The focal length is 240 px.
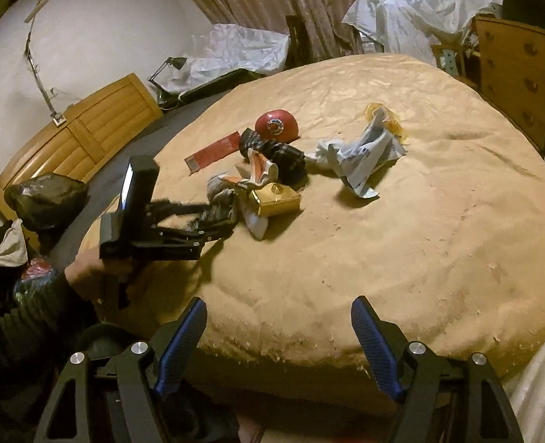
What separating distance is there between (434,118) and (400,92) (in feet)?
0.657

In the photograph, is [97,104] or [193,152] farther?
[97,104]

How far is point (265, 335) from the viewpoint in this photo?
20.5cm

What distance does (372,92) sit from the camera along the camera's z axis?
1.762 ft

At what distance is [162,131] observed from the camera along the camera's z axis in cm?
119.0

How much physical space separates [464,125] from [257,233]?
1.326 feet

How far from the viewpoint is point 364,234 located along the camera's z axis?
0.234 metres

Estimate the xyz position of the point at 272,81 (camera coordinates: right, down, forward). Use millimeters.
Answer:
(-3, -741, 1092)

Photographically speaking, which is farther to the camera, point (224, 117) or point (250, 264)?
point (224, 117)

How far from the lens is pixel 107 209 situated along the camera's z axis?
25.09 inches

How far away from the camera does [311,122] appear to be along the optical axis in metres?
0.488

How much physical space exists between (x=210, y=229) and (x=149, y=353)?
0.231 meters

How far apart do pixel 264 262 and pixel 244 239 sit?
5.1cm

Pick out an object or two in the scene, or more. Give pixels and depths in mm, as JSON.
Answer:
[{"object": "crumpled white wrapper", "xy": [360, 155], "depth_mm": 259}]

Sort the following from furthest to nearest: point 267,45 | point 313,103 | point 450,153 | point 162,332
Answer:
point 267,45
point 313,103
point 450,153
point 162,332

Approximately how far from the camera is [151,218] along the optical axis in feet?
0.749

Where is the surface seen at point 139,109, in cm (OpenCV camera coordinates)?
(-110.4, -94.4, 158.0)

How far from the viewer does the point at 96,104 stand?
1.220m
